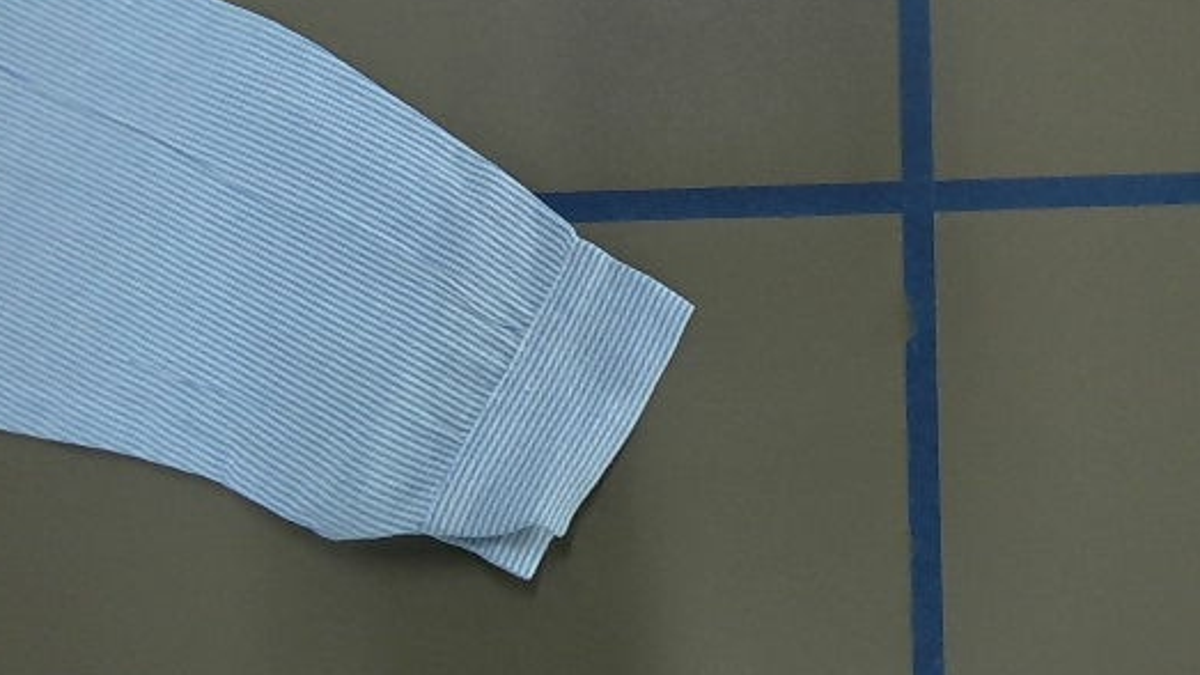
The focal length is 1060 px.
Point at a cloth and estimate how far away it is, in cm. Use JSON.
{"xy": [221, 267], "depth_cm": 34.7}
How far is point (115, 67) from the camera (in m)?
0.348
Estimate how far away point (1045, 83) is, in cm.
33.4
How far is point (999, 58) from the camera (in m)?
0.335
